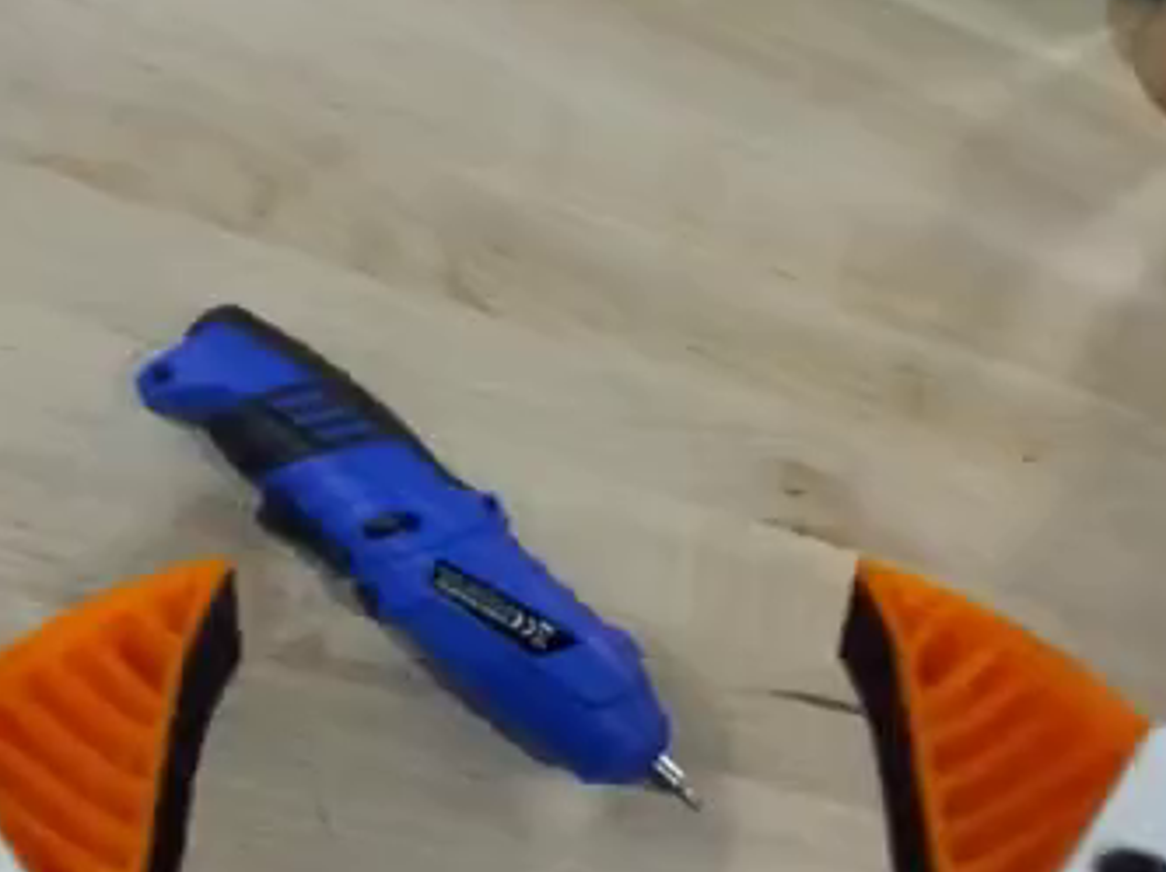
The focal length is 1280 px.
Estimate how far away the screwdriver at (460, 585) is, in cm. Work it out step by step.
Physical size: about 22.3 cm
Endpoints: (184, 339), (689, 788)
Size in pixels = sqrt((689 - 184)^2 + (788 - 339)^2) = 676 px
Distance from the camera = focal length * physical size / size in pixels = 1280 * 22.3 / 676 = 42.2 cm
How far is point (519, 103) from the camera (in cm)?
46.1
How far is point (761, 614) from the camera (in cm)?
45.8
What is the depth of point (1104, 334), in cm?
50.9
